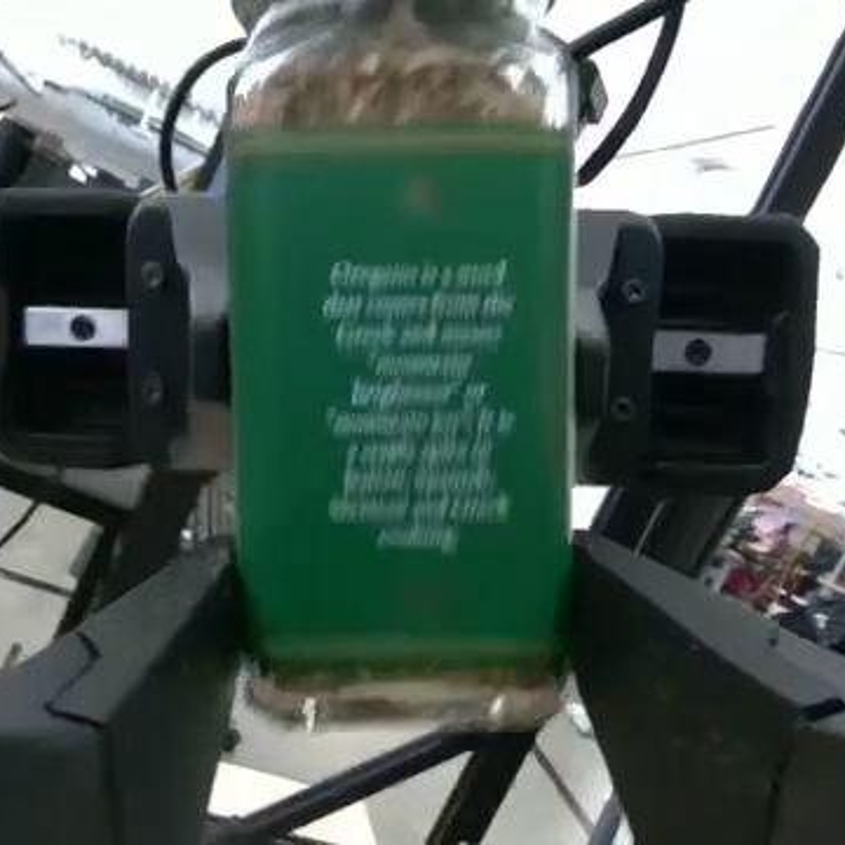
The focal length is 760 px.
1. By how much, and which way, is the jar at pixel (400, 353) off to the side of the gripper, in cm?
0.2 cm left, roughly.
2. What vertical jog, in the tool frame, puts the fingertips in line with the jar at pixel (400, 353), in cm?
Shift 3.2 cm up to line up.
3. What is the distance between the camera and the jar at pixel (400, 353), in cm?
Its depth is about 9.3 cm.
